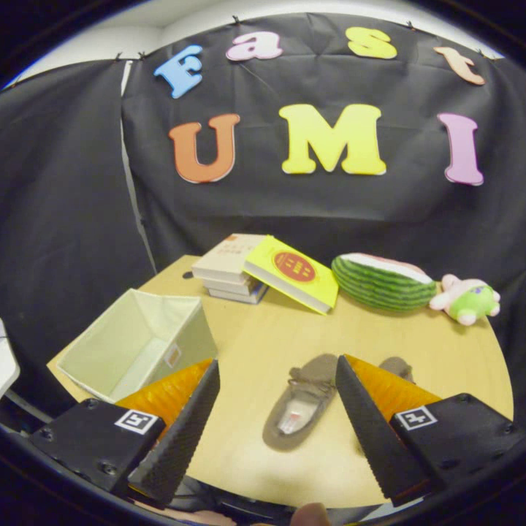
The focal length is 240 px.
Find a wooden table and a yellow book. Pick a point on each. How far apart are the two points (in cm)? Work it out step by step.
Wooden table: at (275, 329), depth: about 57.5 cm
Yellow book: at (293, 274), depth: about 62.6 cm
Gap across the image: about 16.4 cm
Depth gap = 62.6 - 57.5 = 5.1 cm
Total distance = sqrt(gap across the image^2 + depth gap^2) = sqrt(16.4^2 + 5.1^2) = 17.2 cm
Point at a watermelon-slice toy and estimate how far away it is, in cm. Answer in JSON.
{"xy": [383, 281], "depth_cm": 53.5}
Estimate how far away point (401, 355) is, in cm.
43.6
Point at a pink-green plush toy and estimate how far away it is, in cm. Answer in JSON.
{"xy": [468, 299], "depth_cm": 42.0}
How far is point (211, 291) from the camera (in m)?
0.691
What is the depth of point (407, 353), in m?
0.439
